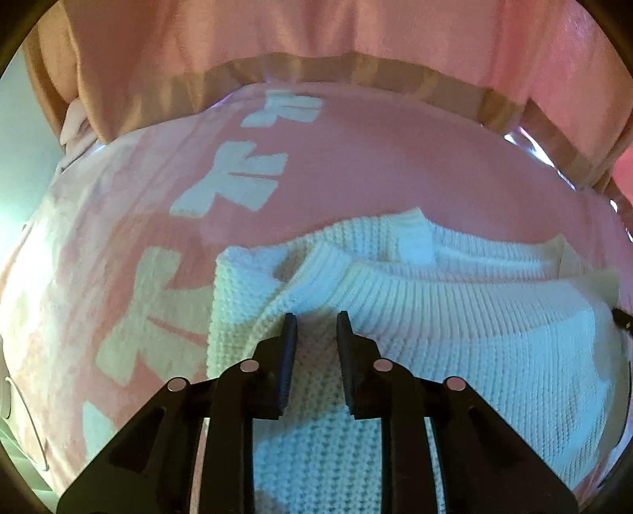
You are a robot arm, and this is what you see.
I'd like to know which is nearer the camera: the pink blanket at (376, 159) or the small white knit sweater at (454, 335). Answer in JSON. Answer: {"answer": "small white knit sweater"}
